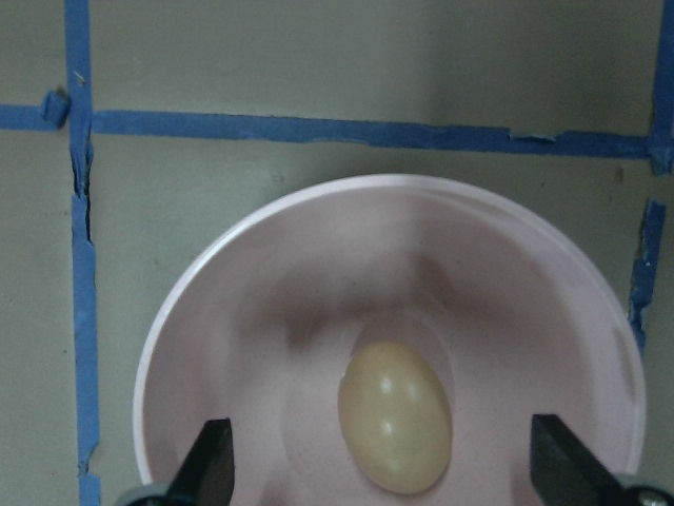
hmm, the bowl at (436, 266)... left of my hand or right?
Right.
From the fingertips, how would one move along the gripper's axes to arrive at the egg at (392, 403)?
Right by 0.7 cm; up by 0.1 cm; forward by 1.9 cm.
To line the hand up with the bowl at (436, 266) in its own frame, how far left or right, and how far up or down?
Right by 2.6 cm; up by 4.9 cm.
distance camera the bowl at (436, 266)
About 19.3 cm.
